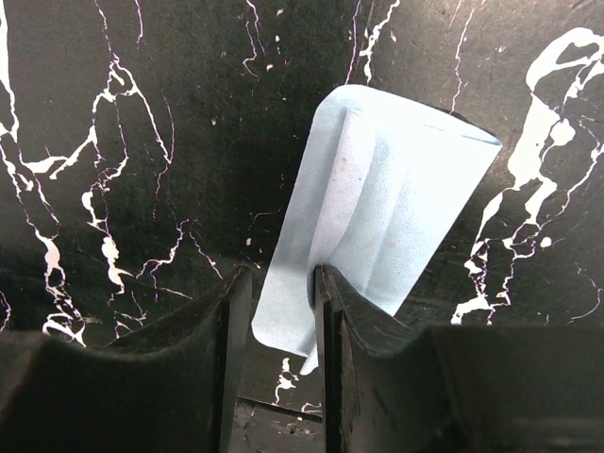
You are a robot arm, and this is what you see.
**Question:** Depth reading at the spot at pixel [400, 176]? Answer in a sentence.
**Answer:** That's 0.138 meters.

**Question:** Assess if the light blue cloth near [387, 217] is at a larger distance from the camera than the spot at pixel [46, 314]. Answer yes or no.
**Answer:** No.

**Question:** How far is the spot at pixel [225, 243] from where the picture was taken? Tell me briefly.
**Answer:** Estimated at 0.165 meters.

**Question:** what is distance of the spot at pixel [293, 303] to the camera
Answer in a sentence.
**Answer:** That's 0.178 meters.

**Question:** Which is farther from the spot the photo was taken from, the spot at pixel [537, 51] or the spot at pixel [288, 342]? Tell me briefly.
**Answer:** The spot at pixel [288, 342].

